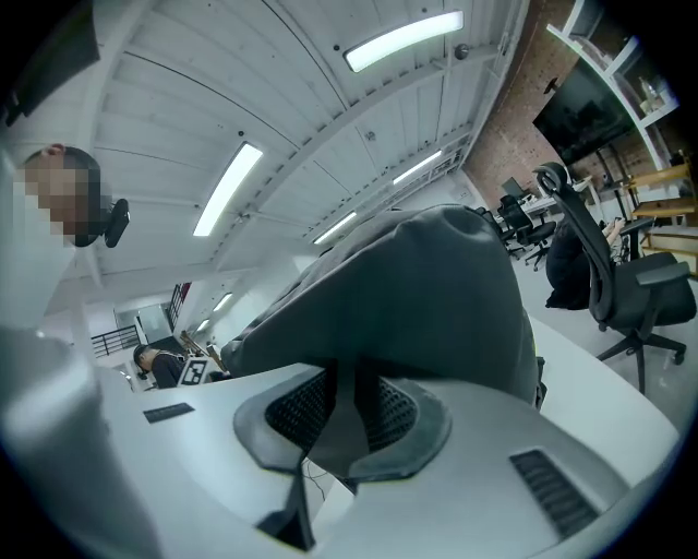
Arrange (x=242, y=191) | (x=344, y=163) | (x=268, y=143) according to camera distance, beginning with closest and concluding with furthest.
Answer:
(x=268, y=143) < (x=242, y=191) < (x=344, y=163)

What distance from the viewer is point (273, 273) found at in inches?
149.64

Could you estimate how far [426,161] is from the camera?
2.748 meters

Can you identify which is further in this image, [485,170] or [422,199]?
[422,199]

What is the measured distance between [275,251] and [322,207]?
1.486 meters

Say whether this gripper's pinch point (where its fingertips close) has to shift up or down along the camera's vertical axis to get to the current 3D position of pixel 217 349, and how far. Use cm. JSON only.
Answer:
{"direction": "down", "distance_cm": 198.9}

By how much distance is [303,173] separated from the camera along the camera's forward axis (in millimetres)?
2217

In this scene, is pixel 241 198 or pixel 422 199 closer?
pixel 241 198

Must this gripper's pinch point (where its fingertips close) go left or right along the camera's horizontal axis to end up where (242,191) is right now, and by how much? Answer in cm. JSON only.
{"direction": "left", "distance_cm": 139.0}

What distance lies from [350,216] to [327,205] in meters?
0.588

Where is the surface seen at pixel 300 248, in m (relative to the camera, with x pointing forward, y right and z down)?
(4.101, -1.163, -0.736)

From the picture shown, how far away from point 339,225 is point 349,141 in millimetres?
1796

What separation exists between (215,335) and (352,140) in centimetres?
691.7

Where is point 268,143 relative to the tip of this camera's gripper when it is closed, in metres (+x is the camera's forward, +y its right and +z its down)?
(1.346, -0.857, -1.550)

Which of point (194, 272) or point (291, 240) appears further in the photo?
point (291, 240)

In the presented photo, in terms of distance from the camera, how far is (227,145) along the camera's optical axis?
1185mm

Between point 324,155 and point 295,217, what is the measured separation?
1490 mm

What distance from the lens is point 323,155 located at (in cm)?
206.6

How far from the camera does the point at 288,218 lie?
3.137 metres

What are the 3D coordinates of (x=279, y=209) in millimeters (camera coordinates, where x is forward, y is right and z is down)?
(2701, -1177, -1211)

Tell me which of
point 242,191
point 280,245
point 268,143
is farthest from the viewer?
point 280,245

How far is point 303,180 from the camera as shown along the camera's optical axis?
93.36 inches

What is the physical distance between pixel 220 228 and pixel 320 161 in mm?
1872

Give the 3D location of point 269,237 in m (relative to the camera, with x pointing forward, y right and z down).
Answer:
(3.353, -1.651, -0.863)

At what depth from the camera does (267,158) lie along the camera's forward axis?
5.381 feet

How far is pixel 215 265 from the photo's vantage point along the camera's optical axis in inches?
107.10

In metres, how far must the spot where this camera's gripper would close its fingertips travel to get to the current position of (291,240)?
4.202
